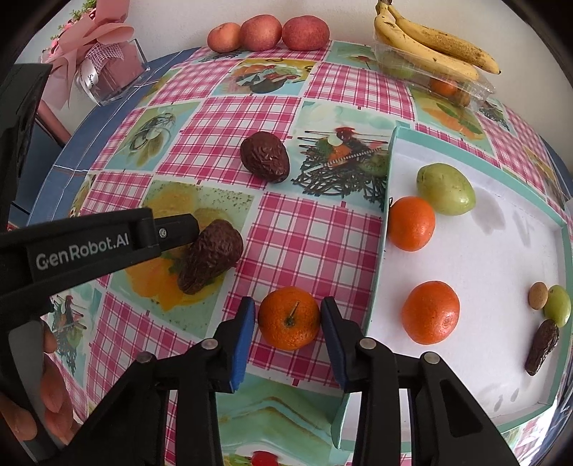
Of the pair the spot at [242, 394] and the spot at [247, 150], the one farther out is the spot at [247, 150].
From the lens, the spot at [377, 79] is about 21 cm away.
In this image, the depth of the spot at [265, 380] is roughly 12 cm.
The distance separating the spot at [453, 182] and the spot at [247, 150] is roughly 15 cm.
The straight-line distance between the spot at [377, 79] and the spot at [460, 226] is 21 cm.
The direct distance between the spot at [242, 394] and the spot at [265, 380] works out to 2 cm.
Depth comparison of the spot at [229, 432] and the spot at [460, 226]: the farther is the spot at [460, 226].
